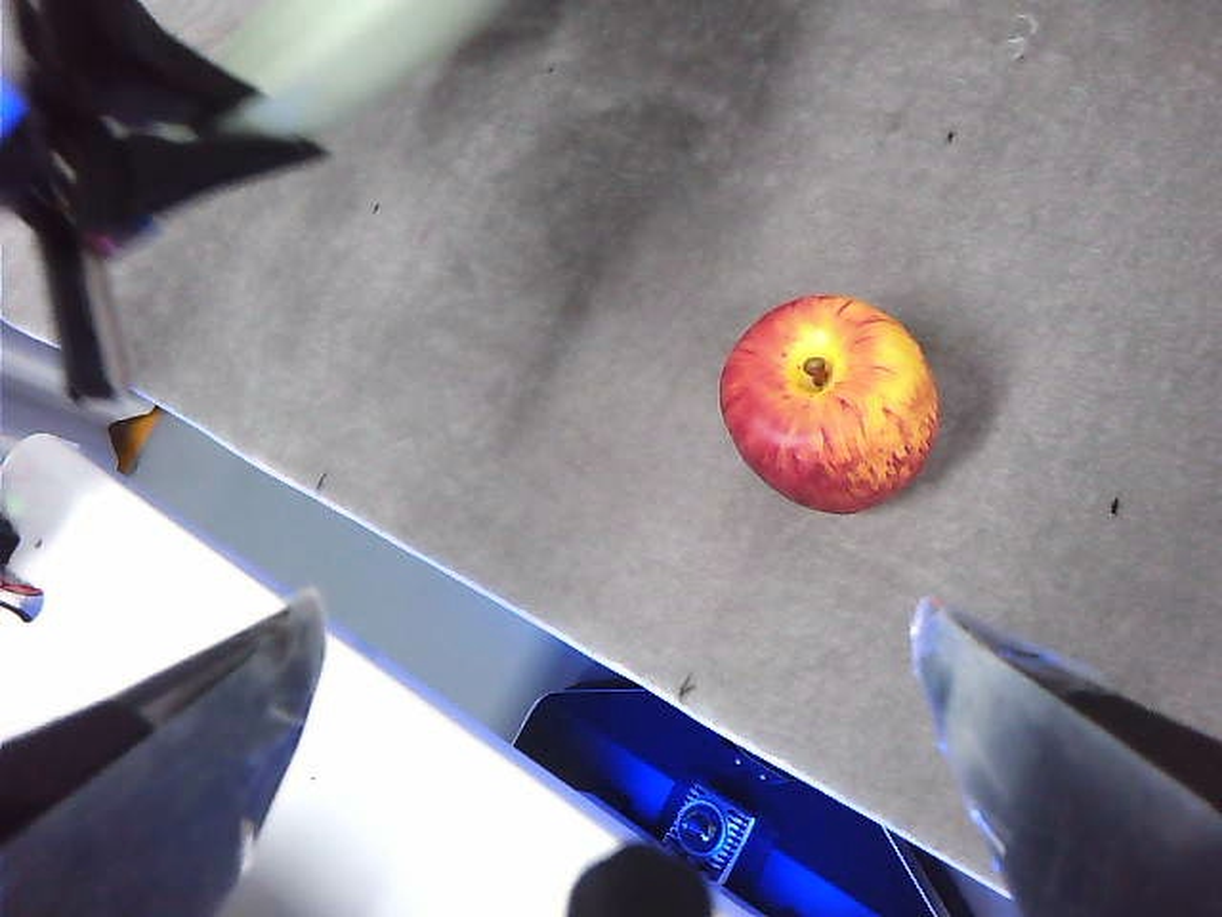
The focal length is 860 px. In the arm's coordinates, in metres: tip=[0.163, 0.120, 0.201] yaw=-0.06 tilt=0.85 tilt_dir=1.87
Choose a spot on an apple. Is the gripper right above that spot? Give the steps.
Apple: pixel (831, 402)
Spot straight below the gripper: (825, 739)
Offset right in the image ≈ 0.021 m
Offset up in the image ≈ 0.094 m
Image right, in the arm's axes = (cos(yaw), sin(yaw)) = (cos(-0.06), sin(-0.06)) = (0.998, -0.060)
Image up, in the arm's axes = (-sin(yaw), cos(yaw)) = (0.060, 0.998)
Move = offset right · image right + offset up · image up = 0.021 · (0.998, -0.060) + 0.094 · (0.060, 0.998) = (0.027, 0.093) m
Goal = tip + move = (0.163, 0.120) + (0.027, 0.093) = (0.190, 0.213) m
Distance to move = √(0.027² + 0.093²) = 0.097 m
Lined up (within 0.02 m)? 0.097 ≥ 0.02, so no
